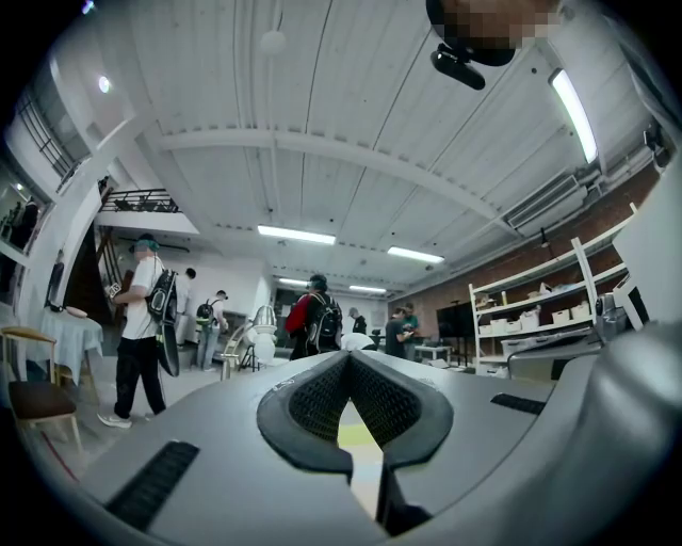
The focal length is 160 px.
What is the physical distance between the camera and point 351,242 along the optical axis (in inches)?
129.04

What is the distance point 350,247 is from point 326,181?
1.71 metres

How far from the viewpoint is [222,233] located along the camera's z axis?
2.93m

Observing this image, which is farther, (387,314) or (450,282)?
(387,314)

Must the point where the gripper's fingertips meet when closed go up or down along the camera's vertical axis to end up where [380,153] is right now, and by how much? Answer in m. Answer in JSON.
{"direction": "up", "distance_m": 1.354}

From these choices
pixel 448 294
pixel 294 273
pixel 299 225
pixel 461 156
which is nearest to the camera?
pixel 461 156

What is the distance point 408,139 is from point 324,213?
160.1 centimetres

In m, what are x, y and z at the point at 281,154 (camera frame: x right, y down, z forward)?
(-0.736, -1.359, 1.540)

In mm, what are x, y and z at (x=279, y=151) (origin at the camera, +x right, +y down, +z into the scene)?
(-753, -1370, 1511)

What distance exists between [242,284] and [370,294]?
148.47 inches

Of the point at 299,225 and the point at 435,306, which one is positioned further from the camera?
the point at 435,306

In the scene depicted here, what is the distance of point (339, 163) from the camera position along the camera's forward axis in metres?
1.68

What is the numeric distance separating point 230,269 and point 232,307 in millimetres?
986

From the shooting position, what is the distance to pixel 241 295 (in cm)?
348.5

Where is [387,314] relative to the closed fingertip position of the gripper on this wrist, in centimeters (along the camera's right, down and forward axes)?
(138.6, 136.2, 511.4)

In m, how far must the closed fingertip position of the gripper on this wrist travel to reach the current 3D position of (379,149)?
1.97

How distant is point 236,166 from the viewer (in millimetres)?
1625

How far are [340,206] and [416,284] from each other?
151.70 inches

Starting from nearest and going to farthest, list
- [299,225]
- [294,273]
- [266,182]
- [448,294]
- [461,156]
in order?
[461,156]
[266,182]
[299,225]
[448,294]
[294,273]

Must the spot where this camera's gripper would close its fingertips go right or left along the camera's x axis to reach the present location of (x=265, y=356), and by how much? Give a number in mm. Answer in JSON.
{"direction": "left", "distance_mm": 191}

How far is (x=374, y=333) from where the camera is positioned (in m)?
4.15

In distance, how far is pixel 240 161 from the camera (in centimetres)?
156.2

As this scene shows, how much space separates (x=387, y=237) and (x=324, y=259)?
5.735 feet

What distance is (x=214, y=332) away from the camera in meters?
2.50

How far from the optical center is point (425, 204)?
215.0 cm

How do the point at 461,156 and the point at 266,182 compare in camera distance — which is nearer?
the point at 461,156

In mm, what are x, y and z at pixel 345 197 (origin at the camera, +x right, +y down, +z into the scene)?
(-1, -1059, 2175)
